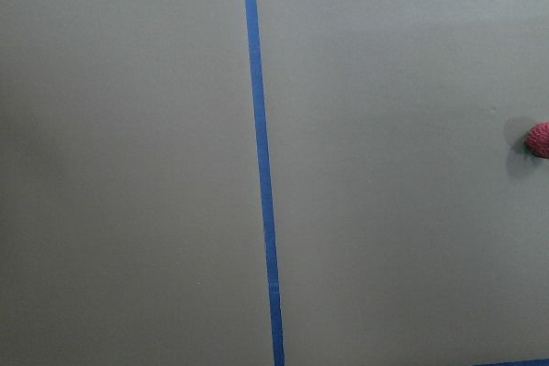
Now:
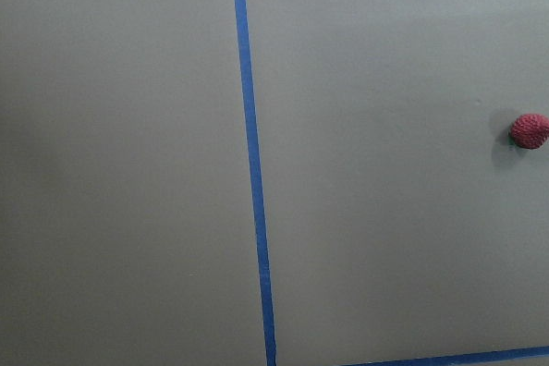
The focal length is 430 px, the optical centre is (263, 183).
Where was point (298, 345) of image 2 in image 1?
[306, 355]
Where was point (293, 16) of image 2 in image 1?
[305, 19]
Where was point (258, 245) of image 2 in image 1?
[267, 253]
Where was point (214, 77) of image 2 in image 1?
[224, 81]
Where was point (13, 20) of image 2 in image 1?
[18, 21]
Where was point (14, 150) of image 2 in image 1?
[18, 154]
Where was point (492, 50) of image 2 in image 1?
[508, 56]
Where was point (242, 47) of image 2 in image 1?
[253, 51]
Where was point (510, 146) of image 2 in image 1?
[525, 155]
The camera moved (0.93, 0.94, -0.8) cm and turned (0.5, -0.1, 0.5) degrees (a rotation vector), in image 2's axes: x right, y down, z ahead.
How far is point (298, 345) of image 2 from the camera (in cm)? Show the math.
Match in image 1: (306, 355)
Lens distortion: small
With the camera's turn undone = (306, 355) rotated by (-0.5, 0.1, -0.5) degrees = (308, 359)
Shift in y = 359 - 345 = 14 px
Pixels from centre = 359 - 183 = 176 px
Depth = (focal length * move down - pixels from centre * move ahead) / shift = (430 * 0.94 - 176 * (-0.8)) / 14 = (404.2 - (-140.8)) / 14 = 545 / 14 = 38.9 cm
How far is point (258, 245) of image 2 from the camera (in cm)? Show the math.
Match in image 1: (267, 253)
Lens distortion: small
With the camera's turn undone = (267, 253) rotated by (-0.5, 0.1, -0.5) degrees = (268, 257)
Shift in y = 257 - 245 = 12 px
Pixels from centre = 257 - 183 = 74 px
Depth = (focal length * move down - pixels from centre * move ahead) / shift = (430 * 0.94 - 74 * (-0.8)) / 12 = (404.2 - (-59.2)) / 12 = 463.4 / 12 = 38.6 cm
